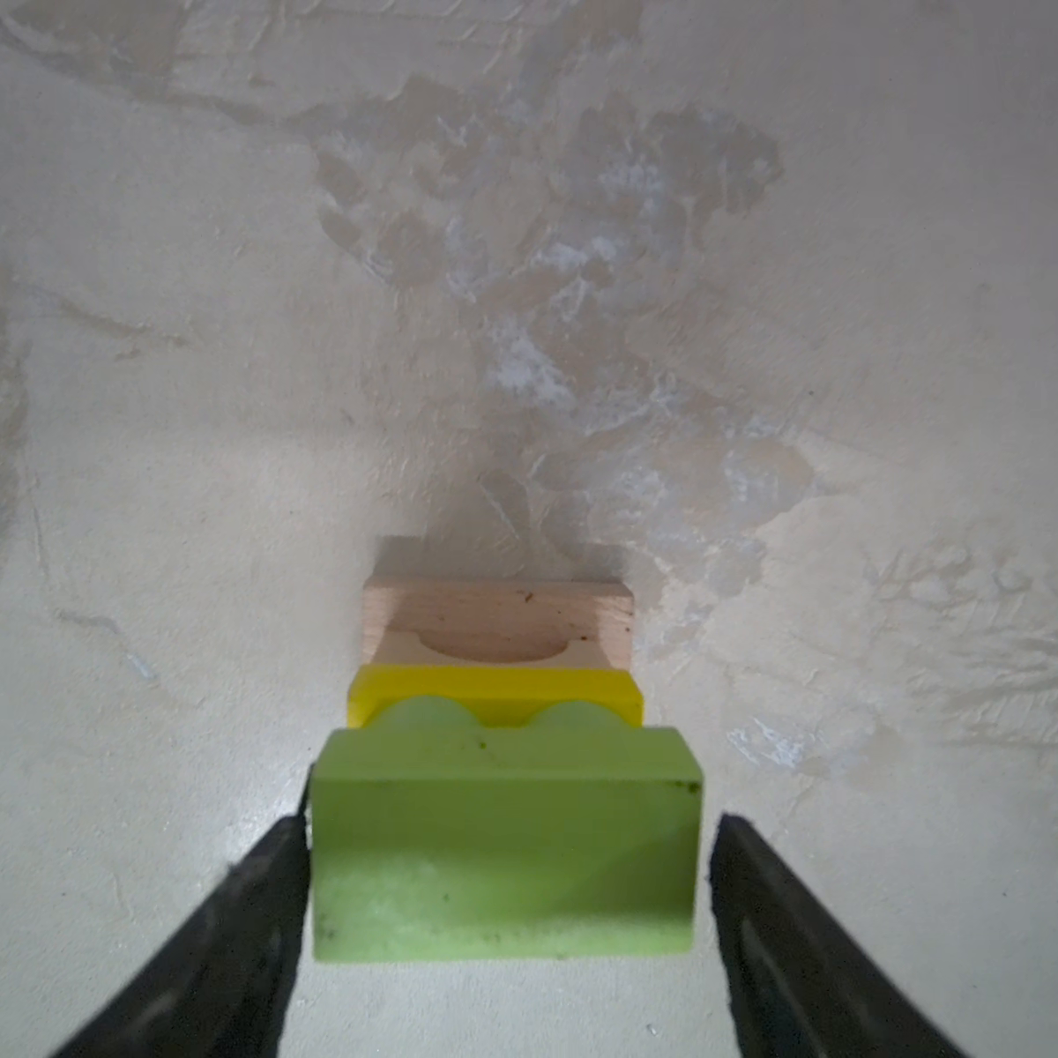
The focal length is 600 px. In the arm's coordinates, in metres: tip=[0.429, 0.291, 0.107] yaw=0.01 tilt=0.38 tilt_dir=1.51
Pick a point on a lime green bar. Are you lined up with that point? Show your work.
Lime green bar: pixel (505, 871)
Where the gripper would land: (506, 862)
Offset right in the picture ≈ 0.000 m
Offset up in the picture ≈ 0.001 m
Picture right, in the arm's axes = (cos(yaw), sin(yaw)) = (cos(0.01), sin(0.01)) = (1.000, 0.010)
Picture up, in the arm's axes = (-sin(yaw), cos(yaw)) = (-0.010, 1.000)
Move = offset right × picture right + offset up × picture up = 0.000 × (1.000, 0.010) + 0.001 × (-0.010, 1.000) = (0.000, 0.001) m
New position = tip + move = (0.429, 0.291) + (0.000, 0.001) = (0.429, 0.292) m
Distance to move = √(0.000² + 0.001²) = 0.001 m
Lined up (within 0.02 m)? 0.001 < 0.02, so yes
